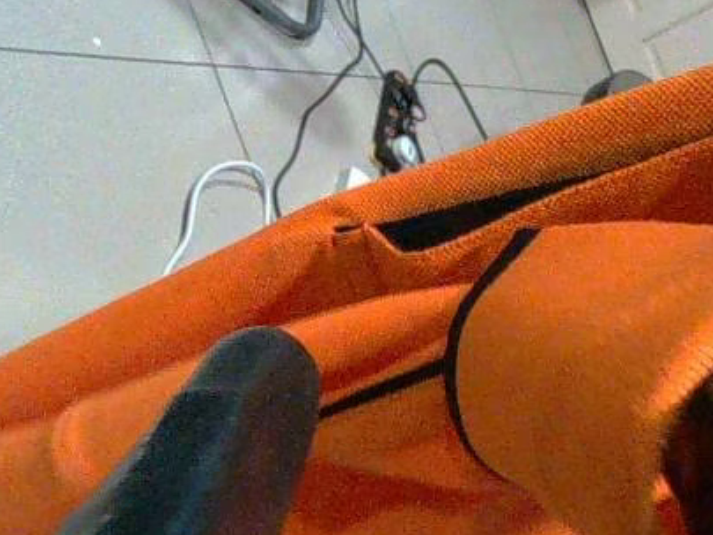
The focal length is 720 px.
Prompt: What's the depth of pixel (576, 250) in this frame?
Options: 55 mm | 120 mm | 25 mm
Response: 120 mm

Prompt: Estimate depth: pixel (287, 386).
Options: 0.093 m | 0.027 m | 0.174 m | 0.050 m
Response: 0.093 m

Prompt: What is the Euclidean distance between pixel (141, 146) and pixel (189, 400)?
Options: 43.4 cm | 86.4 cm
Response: 86.4 cm

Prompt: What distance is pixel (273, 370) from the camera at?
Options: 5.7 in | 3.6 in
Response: 3.6 in

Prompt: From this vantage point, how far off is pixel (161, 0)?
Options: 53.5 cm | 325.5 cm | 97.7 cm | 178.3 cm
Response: 97.7 cm

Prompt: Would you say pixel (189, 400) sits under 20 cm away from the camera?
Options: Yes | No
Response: Yes

